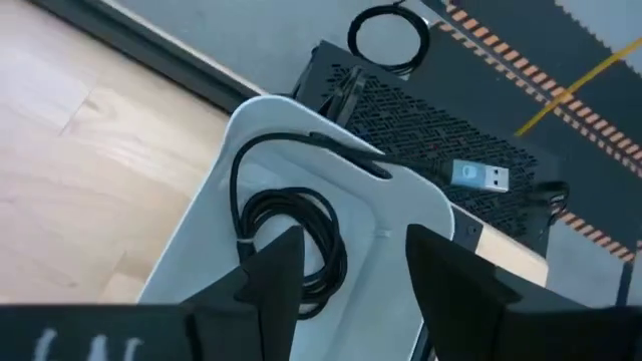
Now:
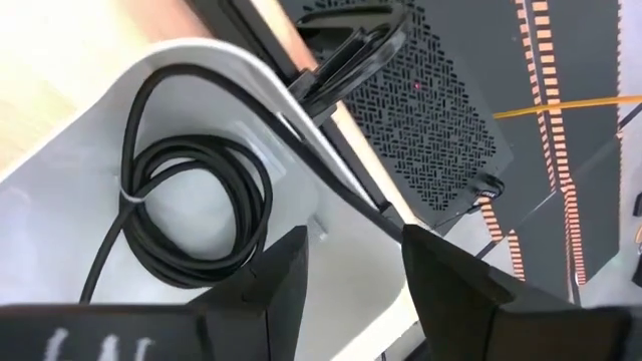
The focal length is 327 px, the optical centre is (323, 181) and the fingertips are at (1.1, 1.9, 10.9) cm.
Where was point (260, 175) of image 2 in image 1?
[324, 206]
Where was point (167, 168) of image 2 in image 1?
[262, 215]
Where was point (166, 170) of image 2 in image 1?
[262, 216]
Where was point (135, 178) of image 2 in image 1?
[244, 225]
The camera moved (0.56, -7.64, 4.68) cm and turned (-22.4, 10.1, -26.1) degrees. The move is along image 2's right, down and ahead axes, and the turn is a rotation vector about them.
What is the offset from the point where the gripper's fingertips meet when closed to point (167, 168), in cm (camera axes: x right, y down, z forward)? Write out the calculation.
Match in image 1: (262, 215)
Lens distortion: small
Corrected for the turn = (262, 215) rotated by (22.4, -10.1, 26.1) degrees = (217, 38)
Parallax in y = 38 − 168 = -130 px
Pixels from centre = 38 − 181 = -143 px
Depth = (focal length × move down − pixels from centre × move ahead) ÷ parallax = (327 × (-7.64) − (-143) × 4.68) ÷ (-130) = (-2498.28 − (-669.24)) ÷ (-130) = -1829.04 ÷ (-130) = 14.1 cm
Right of the camera = (x − centre x) × depth ÷ focal length = (167 − 323) × 14.1 ÷ 327 = -6.7 cm
Down from the camera = (y − centre y) × depth ÷ focal length = (168 − 181) × 14.1 ÷ 327 = -0.6 cm
From the fingertips = (right, down, depth) − fingertips = (-6.7, -0.6, 14.1) − (1.1, 1.9, 10.9) = (-7.8, -2.5, 3.2) cm
Is that point where the fingertips would close? no
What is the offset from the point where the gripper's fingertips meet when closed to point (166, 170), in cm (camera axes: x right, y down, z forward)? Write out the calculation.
Match in image 1: (262, 216)
Lens distortion: small
Corrected for the turn = (262, 216) rotated by (22.4, -10.1, 26.1) degrees = (216, 39)
Parallax in y = 39 − 170 = -131 px
Pixels from centre = 39 − 181 = -142 px
Depth = (focal length × move down − pixels from centre × move ahead) ÷ parallax = (327 × (-7.64) − (-142) × 4.68) ÷ (-131) = (-2498.28 − (-664.56)) ÷ (-131) = -1833.72 ÷ (-131) = 14.0 cm
Right of the camera = (x − centre x) × depth ÷ focal length = (166 − 323) × 14.0 ÷ 327 = -6.7 cm
Down from the camera = (y − centre y) × depth ÷ focal length = (170 − 181) × 14.0 ÷ 327 = -0.5 cm
From the fingertips = (right, down, depth) − fingertips = (-6.7, -0.5, 14.0) − (1.1, 1.9, 10.9) = (-7.8, -2.4, 3.1) cm
Is that point where the fingertips would close? no
